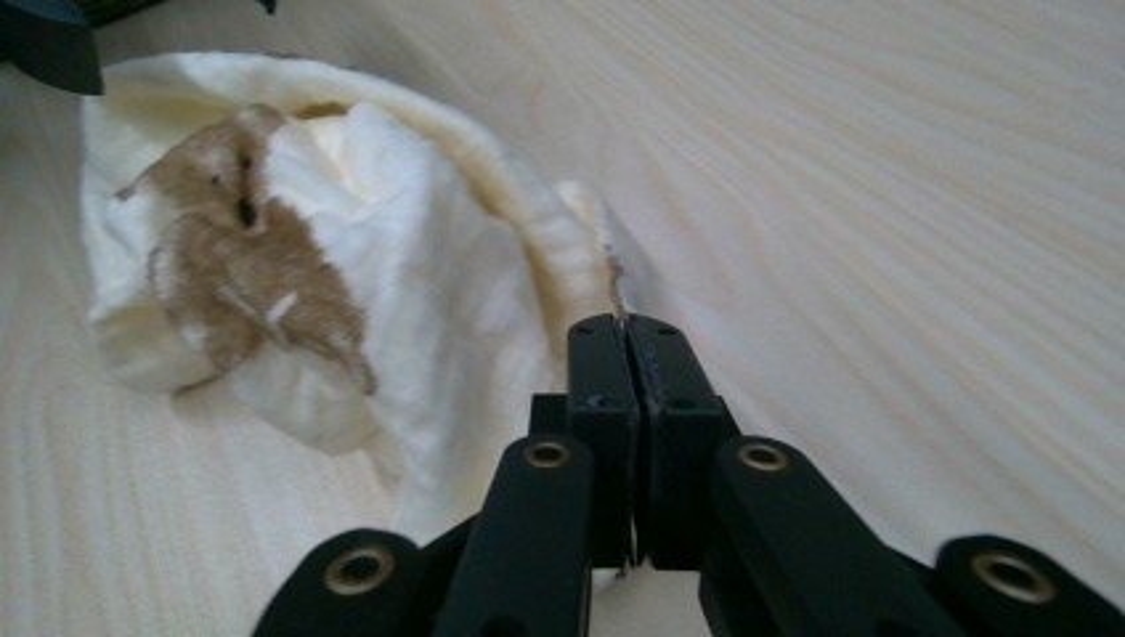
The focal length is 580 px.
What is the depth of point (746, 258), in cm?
16.7
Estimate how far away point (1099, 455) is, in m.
0.130
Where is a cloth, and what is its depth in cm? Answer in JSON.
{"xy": [346, 264], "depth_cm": 8.5}
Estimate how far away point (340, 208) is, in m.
0.089
